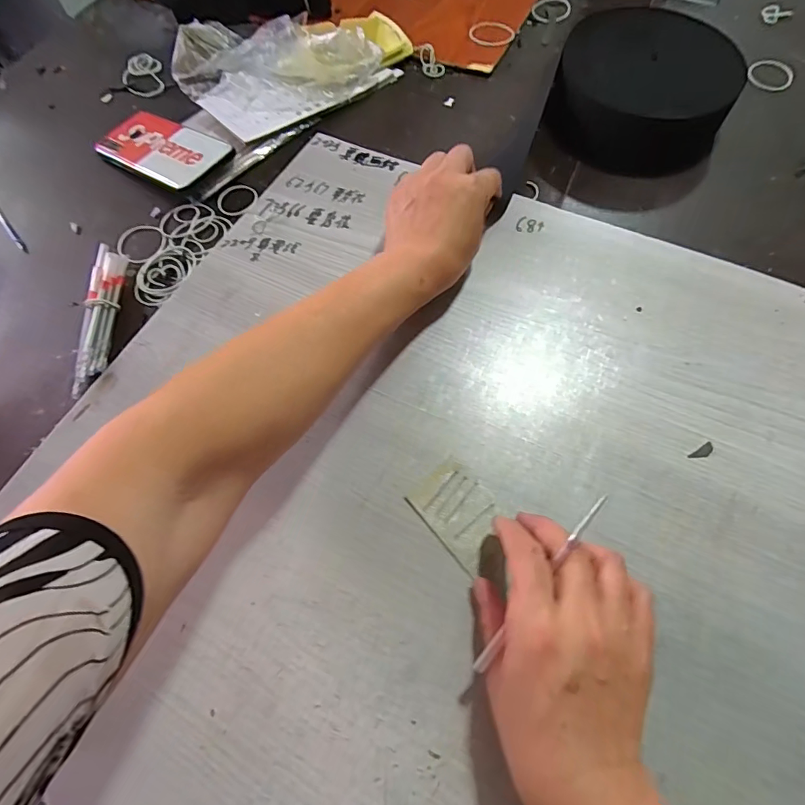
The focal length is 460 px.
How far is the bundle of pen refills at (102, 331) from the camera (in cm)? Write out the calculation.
Opposite edges: (109, 247), (75, 400)
Real size ≈ 13.6 cm
Size in pixels = sqrt((109 - 75)^2 + (400 - 247)^2) = 157 px
Depth = focal length * real size / size in pixels = 460 * 13.6 / 157 = 39.8 cm
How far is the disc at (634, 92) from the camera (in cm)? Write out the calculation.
Opposite edges: (550, 90), (743, 88)
Real size ≈ 19.7 cm
Size in pixels = sqrt((743 - 550)^2 + (90 - 88)^2) = 193 px
Depth = focal length * real size / size in pixels = 460 * 19.7 / 193 = 47.0 cm
